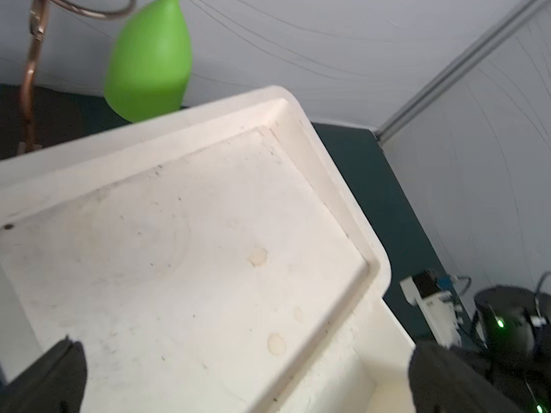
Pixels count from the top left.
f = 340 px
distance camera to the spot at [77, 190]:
199 mm
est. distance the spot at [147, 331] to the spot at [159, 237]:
54 mm
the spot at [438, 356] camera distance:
93 mm
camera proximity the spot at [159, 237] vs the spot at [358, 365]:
the spot at [159, 237]
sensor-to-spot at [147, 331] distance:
197 mm
